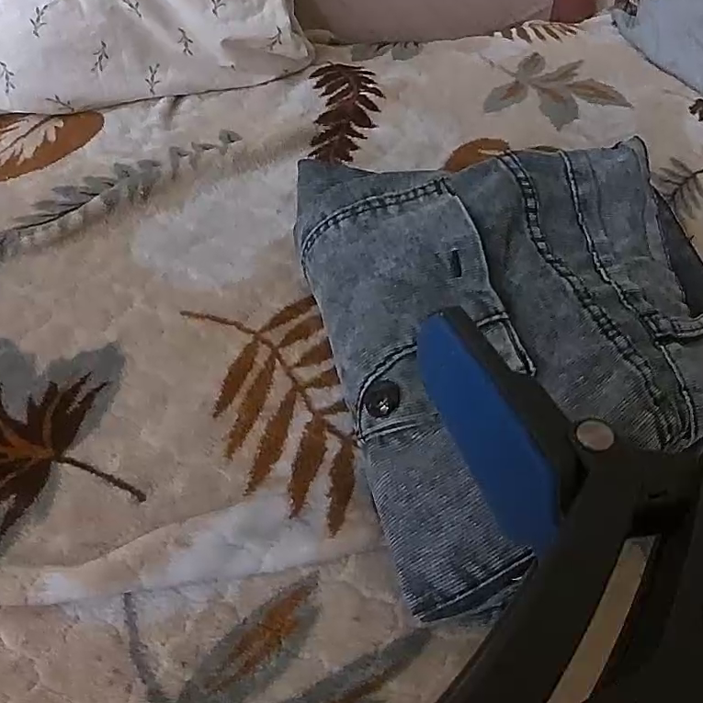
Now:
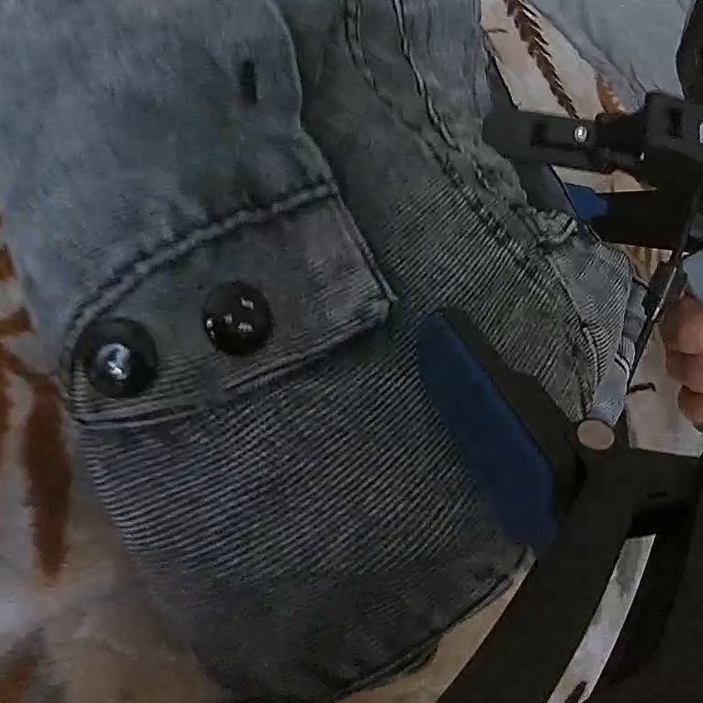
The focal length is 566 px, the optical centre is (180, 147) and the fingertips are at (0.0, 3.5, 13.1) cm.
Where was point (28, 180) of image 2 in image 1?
[345, 323]
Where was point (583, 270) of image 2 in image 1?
out of view
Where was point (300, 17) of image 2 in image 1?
[489, 220]
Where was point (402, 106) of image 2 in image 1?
[568, 261]
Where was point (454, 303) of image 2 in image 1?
[572, 373]
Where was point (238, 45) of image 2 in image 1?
[449, 244]
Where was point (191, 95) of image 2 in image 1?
[424, 275]
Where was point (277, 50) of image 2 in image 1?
[471, 243]
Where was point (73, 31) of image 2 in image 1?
[364, 247]
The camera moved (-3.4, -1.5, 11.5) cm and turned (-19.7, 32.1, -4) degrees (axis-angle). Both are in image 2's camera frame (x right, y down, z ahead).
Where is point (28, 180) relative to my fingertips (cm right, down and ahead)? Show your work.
In image 1: (345, 323)
Lens distortion: too large to triangulate
Depth by eye ≈ 11.2 cm
Right of the camera = (x - centre x) × depth / focal length = (28 - 180) × 11.2 / 566 = -3.0 cm
Down from the camera = (y - centre y) × depth / focal length = (180 - 147) × 11.2 / 566 = 0.7 cm
From the fingertips = (right, down, depth) - fingertips = (-3.0, 0.7, 11.2) - (0.0, 3.5, 13.1) = (-3.0, -2.8, -1.9) cm
Between the fingers? no
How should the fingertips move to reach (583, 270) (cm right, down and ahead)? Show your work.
In image 1: out of view, so can't triangulate
Depth by eye ≈ 15.3 cm
Right of the camera ≈ 13.7 cm
Down from the camera ≈ 4.2 cm
From the fingertips = (right, down, depth) - fingertips = (13.7, 4.2, 15.3) - (0.0, 3.5, 13.1) = (13.7, 0.7, 2.2) cm
Between the fingers? no
